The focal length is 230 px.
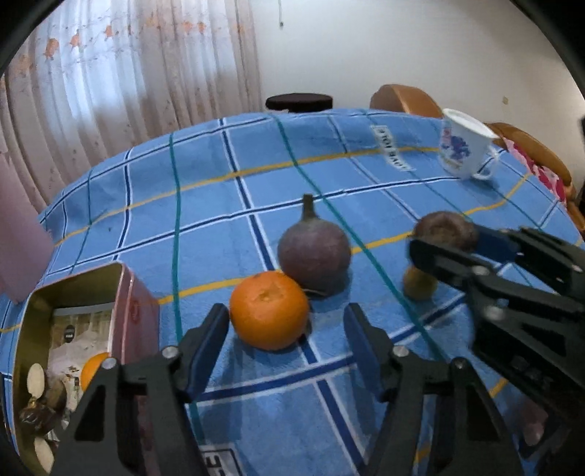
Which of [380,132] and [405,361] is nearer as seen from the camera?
[405,361]

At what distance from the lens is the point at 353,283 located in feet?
0.512

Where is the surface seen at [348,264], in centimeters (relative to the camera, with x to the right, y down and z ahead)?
(4.0, 0.9, 13.9)

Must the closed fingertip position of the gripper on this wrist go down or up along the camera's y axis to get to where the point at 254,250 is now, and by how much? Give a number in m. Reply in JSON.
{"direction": "up", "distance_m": 0.034}

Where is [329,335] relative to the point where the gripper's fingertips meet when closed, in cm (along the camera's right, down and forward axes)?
(2.7, 1.8, 0.1)

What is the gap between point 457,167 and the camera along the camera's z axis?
0.262m

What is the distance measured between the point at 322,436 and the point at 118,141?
49.92 inches

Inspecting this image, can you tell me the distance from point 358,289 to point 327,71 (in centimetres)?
244.5

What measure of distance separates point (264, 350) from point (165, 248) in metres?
0.138

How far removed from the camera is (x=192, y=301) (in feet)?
0.499

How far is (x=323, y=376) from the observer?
11.3 centimetres

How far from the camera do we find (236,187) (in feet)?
0.827

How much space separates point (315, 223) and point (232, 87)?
199.5 centimetres

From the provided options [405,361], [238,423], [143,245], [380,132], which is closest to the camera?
[405,361]

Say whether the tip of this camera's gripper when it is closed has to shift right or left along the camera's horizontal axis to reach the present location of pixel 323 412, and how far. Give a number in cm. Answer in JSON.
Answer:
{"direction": "right", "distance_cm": 2.1}

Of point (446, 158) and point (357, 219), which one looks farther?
point (446, 158)

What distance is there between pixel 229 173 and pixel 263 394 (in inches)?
9.71

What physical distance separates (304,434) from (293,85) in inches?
101.30

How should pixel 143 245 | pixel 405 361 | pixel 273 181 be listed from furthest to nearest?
pixel 273 181 → pixel 143 245 → pixel 405 361

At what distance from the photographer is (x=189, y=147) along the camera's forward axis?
0.261 metres

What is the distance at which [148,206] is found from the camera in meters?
0.242

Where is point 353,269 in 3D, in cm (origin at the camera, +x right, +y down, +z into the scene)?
(5.1, 1.5, 16.5)

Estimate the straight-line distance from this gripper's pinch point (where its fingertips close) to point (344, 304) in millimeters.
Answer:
43

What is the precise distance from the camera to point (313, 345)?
0.127m

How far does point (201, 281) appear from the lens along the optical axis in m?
0.164

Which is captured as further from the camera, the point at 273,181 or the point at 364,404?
the point at 273,181

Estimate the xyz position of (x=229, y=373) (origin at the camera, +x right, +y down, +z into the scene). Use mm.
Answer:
(-34, 74, 117)
